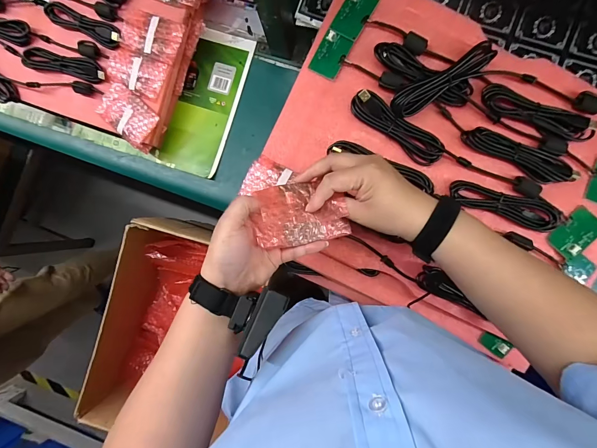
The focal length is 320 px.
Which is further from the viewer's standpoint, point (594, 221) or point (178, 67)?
point (178, 67)

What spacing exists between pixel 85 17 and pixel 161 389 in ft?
2.083

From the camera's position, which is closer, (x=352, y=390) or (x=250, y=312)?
(x=352, y=390)

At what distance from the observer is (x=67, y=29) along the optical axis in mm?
564

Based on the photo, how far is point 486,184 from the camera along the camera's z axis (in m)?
0.445

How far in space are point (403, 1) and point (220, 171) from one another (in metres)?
0.412

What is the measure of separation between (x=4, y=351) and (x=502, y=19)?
4.363 feet

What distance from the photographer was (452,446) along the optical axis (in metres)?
0.165

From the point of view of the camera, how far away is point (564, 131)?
0.433m

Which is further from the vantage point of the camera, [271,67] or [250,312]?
[271,67]

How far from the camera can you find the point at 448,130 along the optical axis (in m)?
0.453

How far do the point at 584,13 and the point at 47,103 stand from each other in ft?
3.178

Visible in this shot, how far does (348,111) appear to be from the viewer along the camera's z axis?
462mm

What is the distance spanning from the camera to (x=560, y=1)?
539mm

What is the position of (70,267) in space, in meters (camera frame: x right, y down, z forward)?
(-0.747, 0.141, 1.032)

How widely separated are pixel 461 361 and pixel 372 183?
0.169 m

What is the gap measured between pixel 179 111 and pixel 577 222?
69.2 cm

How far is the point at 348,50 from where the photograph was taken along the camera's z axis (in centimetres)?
46.0

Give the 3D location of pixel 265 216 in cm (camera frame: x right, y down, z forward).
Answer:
(-3.5, -0.8, 33.5)

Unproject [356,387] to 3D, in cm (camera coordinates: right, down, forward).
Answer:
(3.9, 10.8, 20.9)

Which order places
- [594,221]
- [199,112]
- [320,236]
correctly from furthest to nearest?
[199,112]
[594,221]
[320,236]

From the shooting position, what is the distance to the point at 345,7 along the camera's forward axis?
0.456m

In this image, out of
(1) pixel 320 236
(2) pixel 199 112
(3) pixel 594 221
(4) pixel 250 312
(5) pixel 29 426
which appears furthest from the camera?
(5) pixel 29 426
